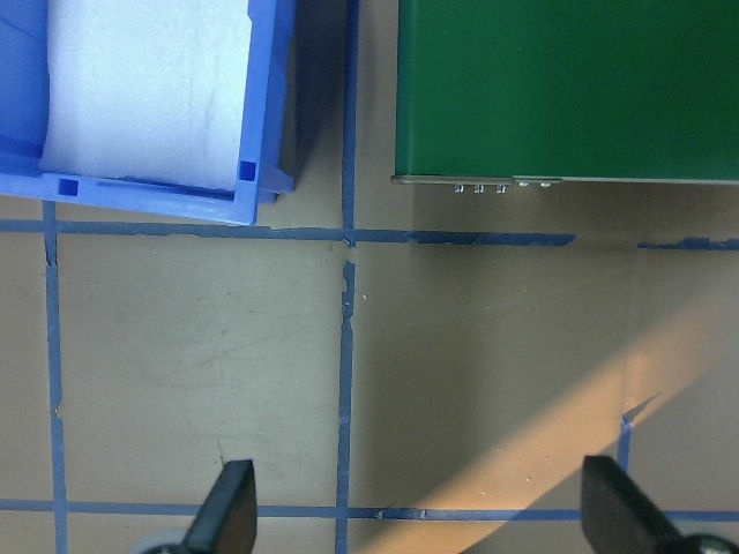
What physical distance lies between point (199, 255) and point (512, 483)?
12.92 inches

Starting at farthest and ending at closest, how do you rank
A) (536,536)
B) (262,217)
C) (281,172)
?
(536,536)
(262,217)
(281,172)

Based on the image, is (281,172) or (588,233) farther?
(588,233)

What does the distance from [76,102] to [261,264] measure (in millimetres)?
179

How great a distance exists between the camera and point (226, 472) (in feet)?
0.449

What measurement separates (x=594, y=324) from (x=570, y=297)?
0.103 ft

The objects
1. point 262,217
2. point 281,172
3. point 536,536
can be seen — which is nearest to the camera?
point 281,172

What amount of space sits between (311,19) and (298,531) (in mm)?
425

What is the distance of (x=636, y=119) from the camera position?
1.169 ft

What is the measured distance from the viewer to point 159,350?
44.5 centimetres

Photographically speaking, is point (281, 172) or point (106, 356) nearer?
point (281, 172)

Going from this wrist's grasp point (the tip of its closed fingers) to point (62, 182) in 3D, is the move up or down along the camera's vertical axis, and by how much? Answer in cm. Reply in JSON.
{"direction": "up", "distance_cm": 11.0}

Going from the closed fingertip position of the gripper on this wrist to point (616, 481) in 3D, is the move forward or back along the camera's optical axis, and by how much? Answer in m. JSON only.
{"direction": "back", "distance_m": 0.033}

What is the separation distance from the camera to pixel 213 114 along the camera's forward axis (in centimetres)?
39.3

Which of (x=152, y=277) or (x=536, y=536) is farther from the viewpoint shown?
(x=536, y=536)

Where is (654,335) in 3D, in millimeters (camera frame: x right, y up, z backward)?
(237, -47, -450)

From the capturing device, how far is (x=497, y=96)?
13.87 inches

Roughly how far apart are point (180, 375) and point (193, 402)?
2.5cm

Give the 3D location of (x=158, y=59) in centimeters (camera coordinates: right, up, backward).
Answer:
(-15.6, 16.0, -39.0)

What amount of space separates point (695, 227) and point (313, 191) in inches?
12.41

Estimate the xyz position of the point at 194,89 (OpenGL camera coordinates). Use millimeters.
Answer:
(-130, 139, -392)

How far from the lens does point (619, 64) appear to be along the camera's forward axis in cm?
35.3

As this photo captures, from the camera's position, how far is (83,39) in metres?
0.388

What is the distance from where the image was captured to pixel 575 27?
34.9 centimetres

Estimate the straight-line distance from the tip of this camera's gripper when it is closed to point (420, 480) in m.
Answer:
0.324

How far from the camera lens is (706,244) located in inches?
17.40

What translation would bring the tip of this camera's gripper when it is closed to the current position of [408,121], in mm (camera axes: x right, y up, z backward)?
(11, 161, -193)
